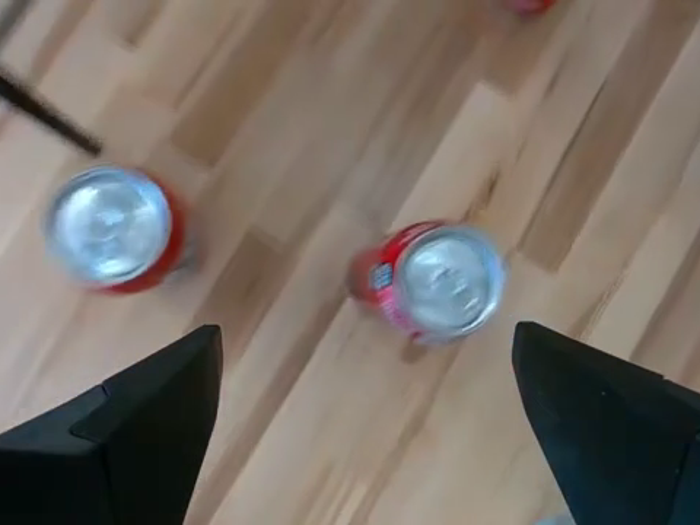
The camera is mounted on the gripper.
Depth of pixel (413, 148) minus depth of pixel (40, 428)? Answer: Approx. 304 millimeters
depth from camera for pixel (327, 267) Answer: Approx. 351 millimeters
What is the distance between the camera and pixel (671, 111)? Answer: Approx. 403 millimeters
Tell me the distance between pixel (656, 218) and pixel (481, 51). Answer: Approx. 198 millimeters
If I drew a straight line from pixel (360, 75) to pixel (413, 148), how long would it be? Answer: Approx. 68 millimeters
